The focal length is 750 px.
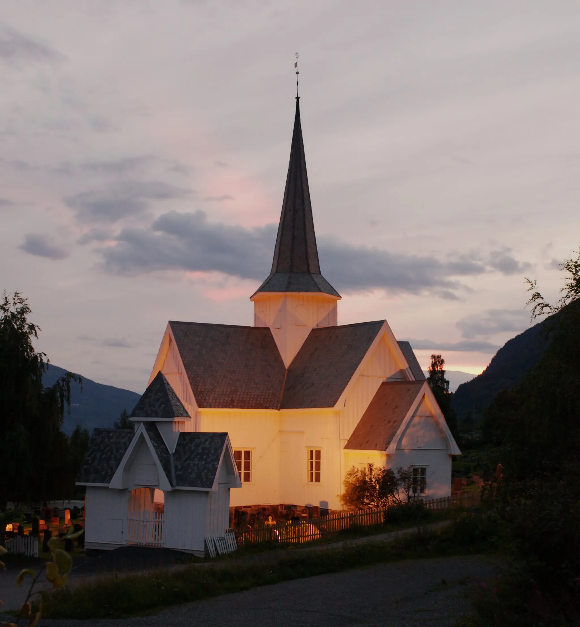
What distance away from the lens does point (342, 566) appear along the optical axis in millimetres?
19984

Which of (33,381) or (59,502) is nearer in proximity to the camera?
(33,381)

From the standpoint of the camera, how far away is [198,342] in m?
32.4

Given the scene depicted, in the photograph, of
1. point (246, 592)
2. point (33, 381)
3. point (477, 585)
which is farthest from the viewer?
point (33, 381)

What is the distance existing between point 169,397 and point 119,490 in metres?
3.46

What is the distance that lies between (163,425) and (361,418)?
8735mm

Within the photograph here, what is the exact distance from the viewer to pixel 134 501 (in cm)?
2470

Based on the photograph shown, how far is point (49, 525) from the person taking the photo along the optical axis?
30.7 m

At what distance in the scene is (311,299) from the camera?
115 feet

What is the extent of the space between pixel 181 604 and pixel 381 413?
14709 mm

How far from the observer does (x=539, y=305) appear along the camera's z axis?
17.3 metres

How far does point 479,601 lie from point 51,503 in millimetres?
30685

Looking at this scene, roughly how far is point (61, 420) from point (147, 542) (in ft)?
22.2

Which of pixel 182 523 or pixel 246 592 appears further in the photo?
pixel 182 523

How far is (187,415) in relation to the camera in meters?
25.8

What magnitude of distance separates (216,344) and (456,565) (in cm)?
1608

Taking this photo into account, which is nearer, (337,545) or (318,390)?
(337,545)

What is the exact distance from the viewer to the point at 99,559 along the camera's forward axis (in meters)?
22.4

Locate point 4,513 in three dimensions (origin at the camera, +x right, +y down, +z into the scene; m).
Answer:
(-8.89, 6.24, 23.52)

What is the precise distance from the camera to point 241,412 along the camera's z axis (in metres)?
30.8

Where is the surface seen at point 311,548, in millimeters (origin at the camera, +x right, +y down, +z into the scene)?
(629, 6829, 21906)

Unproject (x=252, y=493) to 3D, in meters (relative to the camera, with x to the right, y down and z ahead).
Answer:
(-1.50, 7.28, 30.47)

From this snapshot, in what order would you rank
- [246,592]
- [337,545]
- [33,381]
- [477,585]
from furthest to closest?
[33,381] → [337,545] → [246,592] → [477,585]
